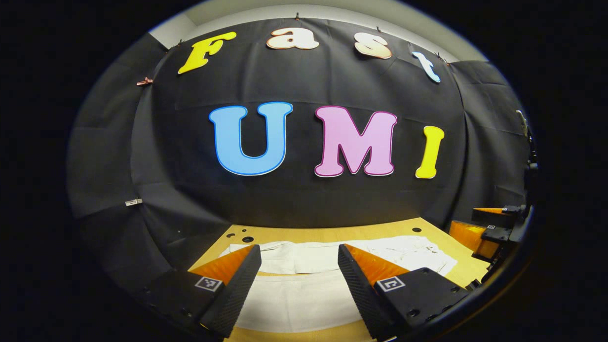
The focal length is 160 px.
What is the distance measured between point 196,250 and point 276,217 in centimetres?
50.0

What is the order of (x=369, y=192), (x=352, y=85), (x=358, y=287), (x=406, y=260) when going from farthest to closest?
(x=369, y=192) → (x=352, y=85) → (x=406, y=260) → (x=358, y=287)

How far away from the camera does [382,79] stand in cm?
51.3

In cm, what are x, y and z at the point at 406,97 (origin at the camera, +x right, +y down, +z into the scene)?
(46.8, -38.5, 53.7)

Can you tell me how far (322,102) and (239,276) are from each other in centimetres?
60.8

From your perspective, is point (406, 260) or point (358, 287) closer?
point (358, 287)

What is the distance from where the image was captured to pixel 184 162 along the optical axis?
1.855ft

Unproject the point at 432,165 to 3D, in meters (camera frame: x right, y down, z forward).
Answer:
(0.663, -0.041, 0.620)

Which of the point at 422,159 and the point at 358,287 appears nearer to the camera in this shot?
the point at 358,287

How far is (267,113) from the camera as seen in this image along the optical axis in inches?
21.35

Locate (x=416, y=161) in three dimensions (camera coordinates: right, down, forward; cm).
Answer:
(53.6, -6.0, 61.6)

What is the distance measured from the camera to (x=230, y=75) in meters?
0.487

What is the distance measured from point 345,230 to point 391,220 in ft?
0.865

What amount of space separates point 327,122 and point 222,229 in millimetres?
763

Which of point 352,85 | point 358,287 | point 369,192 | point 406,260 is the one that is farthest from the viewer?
point 369,192

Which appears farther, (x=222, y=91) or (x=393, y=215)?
(x=393, y=215)

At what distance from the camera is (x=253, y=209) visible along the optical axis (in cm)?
67.5

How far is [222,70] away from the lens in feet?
1.559

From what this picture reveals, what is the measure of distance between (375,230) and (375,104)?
2.164 ft

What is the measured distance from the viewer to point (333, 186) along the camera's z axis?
25.27 inches

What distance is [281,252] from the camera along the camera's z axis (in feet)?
1.745

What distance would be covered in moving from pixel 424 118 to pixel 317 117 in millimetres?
530

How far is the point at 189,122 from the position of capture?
1.707 feet
